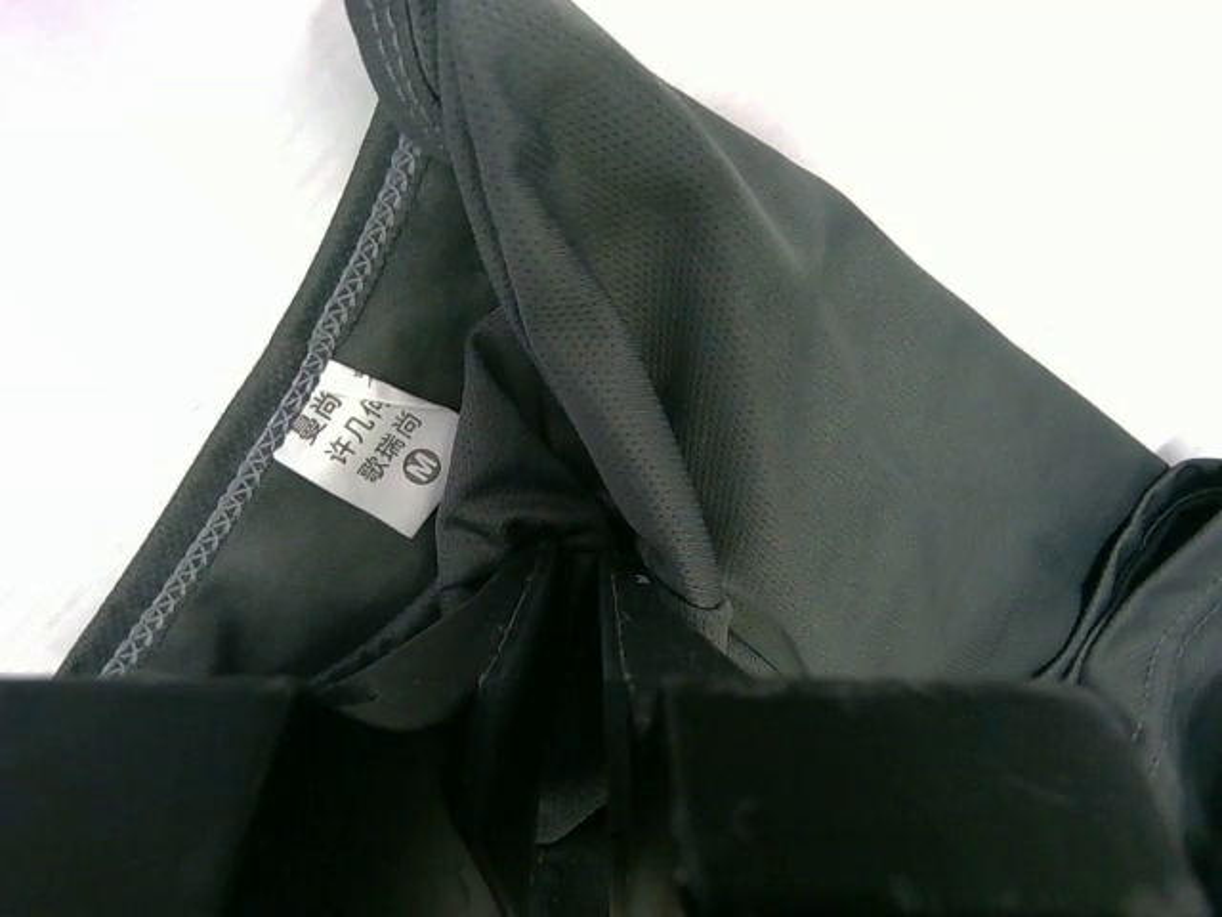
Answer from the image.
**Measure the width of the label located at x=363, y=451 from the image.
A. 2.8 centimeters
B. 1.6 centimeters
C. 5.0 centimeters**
A

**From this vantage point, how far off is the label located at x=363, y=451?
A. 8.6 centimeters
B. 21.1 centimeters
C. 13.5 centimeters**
C

